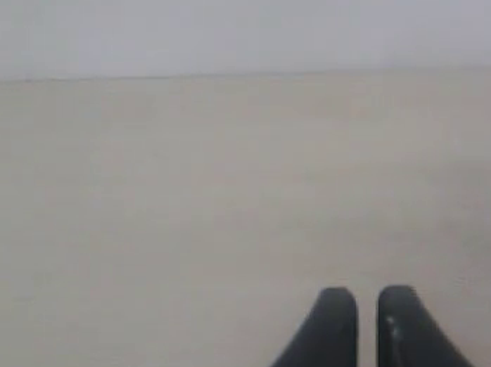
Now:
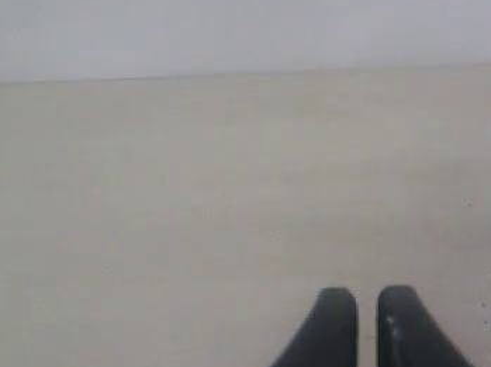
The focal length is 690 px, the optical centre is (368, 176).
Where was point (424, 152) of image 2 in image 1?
[447, 154]
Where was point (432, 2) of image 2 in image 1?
[457, 4]
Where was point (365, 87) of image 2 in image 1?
[388, 89]
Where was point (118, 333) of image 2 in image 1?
[142, 330]
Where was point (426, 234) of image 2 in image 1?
[449, 236]
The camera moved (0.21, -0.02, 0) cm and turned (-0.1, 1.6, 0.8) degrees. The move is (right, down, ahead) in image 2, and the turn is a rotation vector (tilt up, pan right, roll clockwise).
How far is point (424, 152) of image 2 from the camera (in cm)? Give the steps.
Match in image 1: (447, 154)
Lens distortion: small
Without the rotation = (447, 154) rotated by (0.1, -1.6, -0.8) degrees = (427, 152)
Shift in x = 427 - 424 = 3 px, too small to triangulate
Depth by eye ≈ 50.3 cm
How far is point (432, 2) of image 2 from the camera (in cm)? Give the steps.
Match in image 1: (457, 4)
Lens distortion: small
Without the rotation = (457, 4) rotated by (0.1, -1.6, -0.8) degrees = (435, 2)
Shift in x = 435 - 432 = 3 px, too small to triangulate
Depth by eye ≈ 59.2 cm
